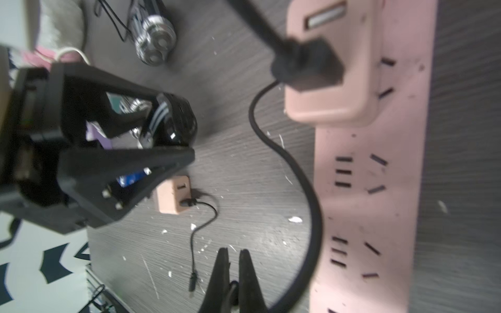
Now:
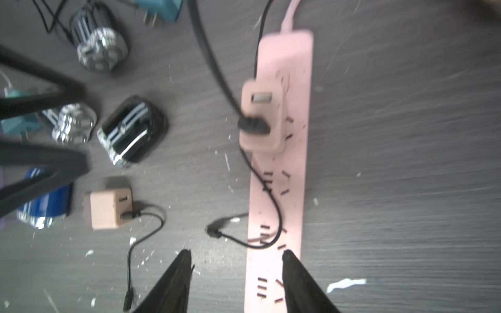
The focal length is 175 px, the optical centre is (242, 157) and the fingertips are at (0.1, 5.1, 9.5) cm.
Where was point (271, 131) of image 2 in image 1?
[346, 74]
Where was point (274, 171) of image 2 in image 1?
[355, 156]
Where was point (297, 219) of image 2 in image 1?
[402, 236]
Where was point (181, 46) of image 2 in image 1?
[222, 9]
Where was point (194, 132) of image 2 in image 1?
[242, 110]
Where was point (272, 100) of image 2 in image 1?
[349, 9]
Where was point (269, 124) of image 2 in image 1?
[341, 58]
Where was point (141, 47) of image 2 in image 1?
[187, 27]
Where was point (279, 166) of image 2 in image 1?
[365, 147]
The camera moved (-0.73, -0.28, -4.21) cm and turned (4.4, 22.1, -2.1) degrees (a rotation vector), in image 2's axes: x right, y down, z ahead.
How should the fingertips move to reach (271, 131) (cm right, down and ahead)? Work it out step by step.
Same point in image 1: (346, 74)
Lens distortion: small
With the camera's turn undone = (346, 74) rotated by (-4.4, -22.1, 2.1) degrees = (269, 102)
Shift in y = 102 - 131 = -29 px
Pixels from centre = 102 - 157 = -55 px
Depth = (focal length × move down - pixels from centre × move ahead) / shift = (175 × (-0.28) - (-55) × (-4.21)) / (-29) = (-49 - 231.55) / (-29) = -280.55 / (-29) = 9.7 cm
Right of the camera = (x - centre x) × depth / focal length = (271 - 242) × 9.7 / 175 = 1.6 cm
Down from the camera = (y - centre y) × depth / focal length = (131 - 157) × 9.7 / 175 = -1.4 cm
Offset = (right, down, depth) - fingertips = (1.6, -1.4, 9.7) - (0.1, 5.1, 9.5) = (1.5, -6.5, 0.2) cm
Between the fingers? no
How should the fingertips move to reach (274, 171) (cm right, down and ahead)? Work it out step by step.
Same point in image 1: (355, 156)
Lens distortion: small
With the camera's turn undone = (355, 156) rotated by (-4.4, -22.1, 2.1) degrees = (275, 171)
Shift in x = 275 - 274 = 1 px, too small to triangulate
Depth by eye ≈ 14.7 cm
Right of the camera = (x - centre x) × depth / focal length = (274 - 242) × 14.7 / 175 = 2.7 cm
Down from the camera = (y - centre y) × depth / focal length = (171 - 157) × 14.7 / 175 = 1.2 cm
Offset = (right, down, depth) - fingertips = (2.7, 1.2, 14.7) - (0.1, 5.1, 9.5) = (2.6, -3.9, 5.2) cm
Between the fingers? no
